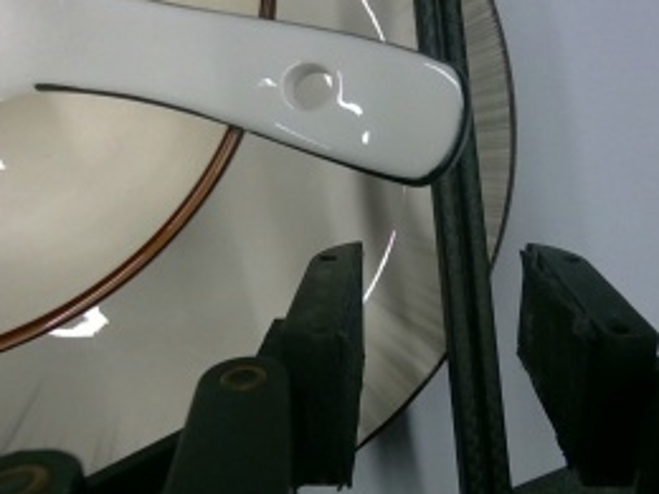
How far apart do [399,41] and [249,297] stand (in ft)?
0.257

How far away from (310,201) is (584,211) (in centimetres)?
9.2

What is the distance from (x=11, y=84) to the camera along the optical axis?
0.099m

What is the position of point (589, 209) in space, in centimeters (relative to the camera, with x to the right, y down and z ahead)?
(8.6, -1.3, 17.3)

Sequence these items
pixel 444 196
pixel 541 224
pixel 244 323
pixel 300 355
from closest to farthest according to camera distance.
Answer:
pixel 300 355 → pixel 444 196 → pixel 244 323 → pixel 541 224

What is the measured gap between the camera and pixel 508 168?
137 mm

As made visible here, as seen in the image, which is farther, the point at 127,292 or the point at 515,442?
the point at 515,442

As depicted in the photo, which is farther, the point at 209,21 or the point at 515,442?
the point at 515,442

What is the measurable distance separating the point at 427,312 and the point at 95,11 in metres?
0.099

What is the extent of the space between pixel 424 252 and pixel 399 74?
0.081m

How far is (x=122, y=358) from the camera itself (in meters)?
0.147

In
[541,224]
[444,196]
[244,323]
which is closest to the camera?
[444,196]

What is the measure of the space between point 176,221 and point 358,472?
0.383 feet

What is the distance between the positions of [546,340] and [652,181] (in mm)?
126

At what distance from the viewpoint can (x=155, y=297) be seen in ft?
0.484

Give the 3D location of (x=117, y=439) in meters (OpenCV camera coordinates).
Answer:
(-0.052, 0.048, 0.144)

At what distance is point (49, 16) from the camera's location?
0.094m

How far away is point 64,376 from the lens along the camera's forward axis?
0.144m

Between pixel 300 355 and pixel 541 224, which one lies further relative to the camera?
pixel 541 224

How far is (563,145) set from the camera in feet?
0.558

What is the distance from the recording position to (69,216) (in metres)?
0.131

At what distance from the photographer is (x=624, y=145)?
0.174m

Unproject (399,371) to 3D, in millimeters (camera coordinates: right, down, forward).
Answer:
(19, 33, 143)
